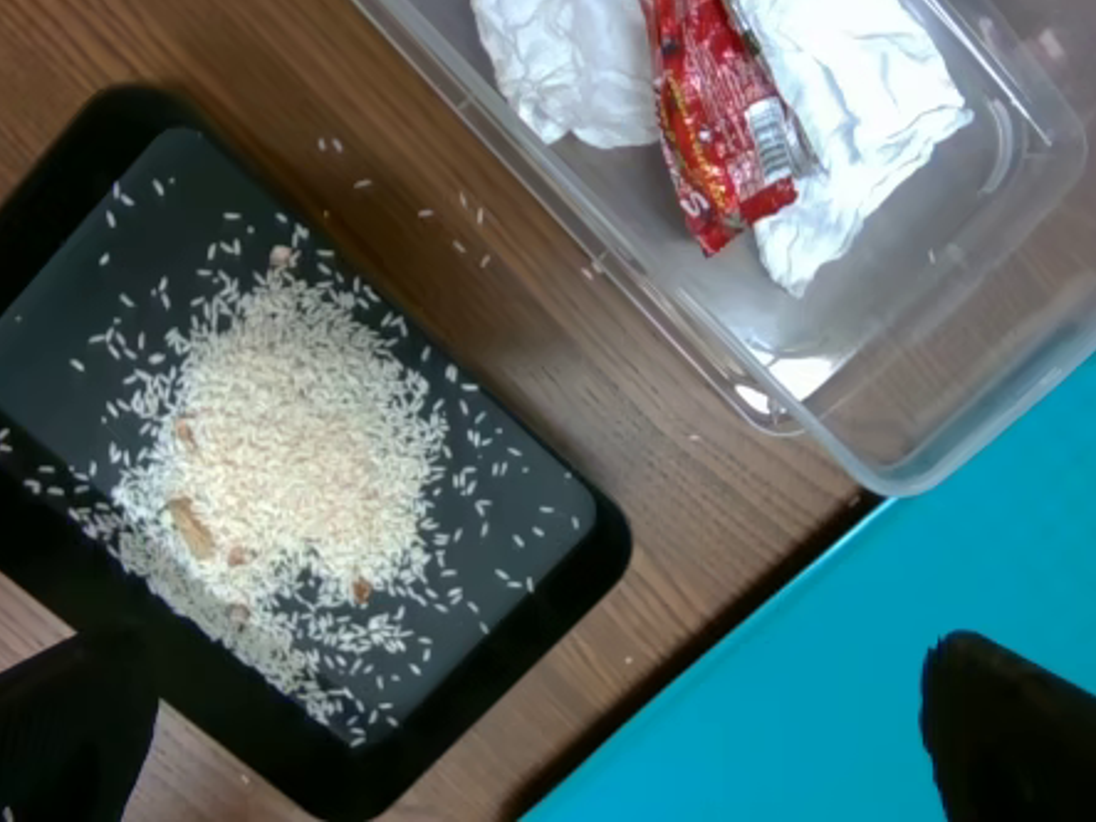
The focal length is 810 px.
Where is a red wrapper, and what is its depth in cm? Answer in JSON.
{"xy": [731, 142], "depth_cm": 31.7}
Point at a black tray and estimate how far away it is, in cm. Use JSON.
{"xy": [137, 181], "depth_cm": 33.0}
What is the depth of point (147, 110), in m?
0.326
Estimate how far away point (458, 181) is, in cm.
34.2
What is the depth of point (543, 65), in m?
0.309
